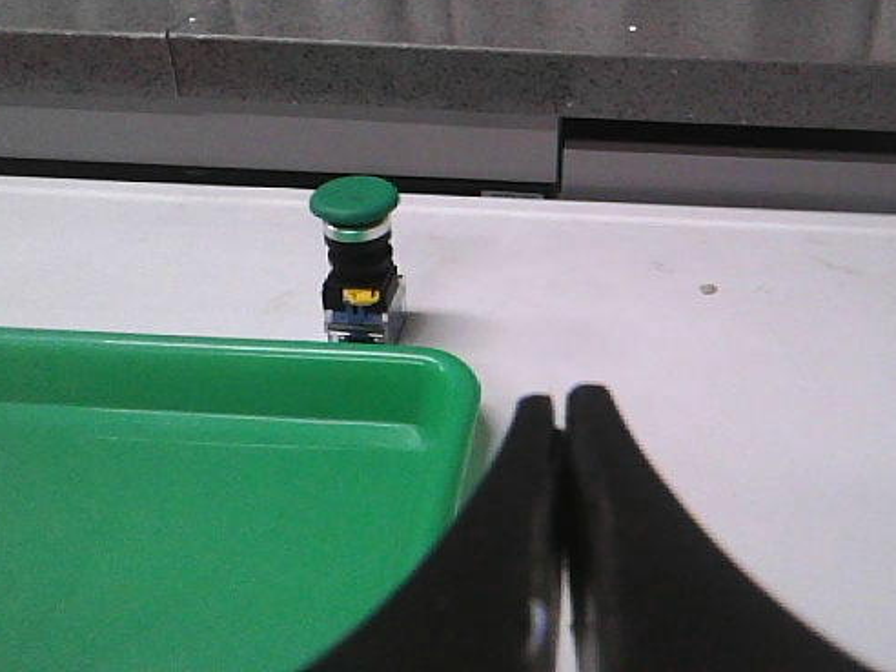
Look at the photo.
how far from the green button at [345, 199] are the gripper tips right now 0.288 m.
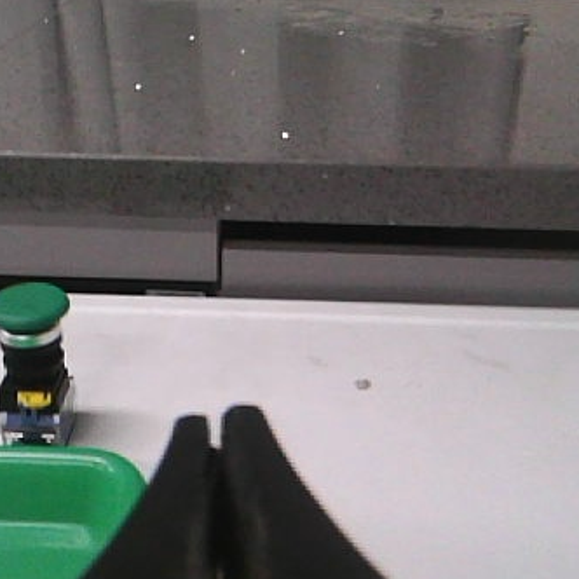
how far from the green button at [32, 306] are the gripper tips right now 0.289 m.
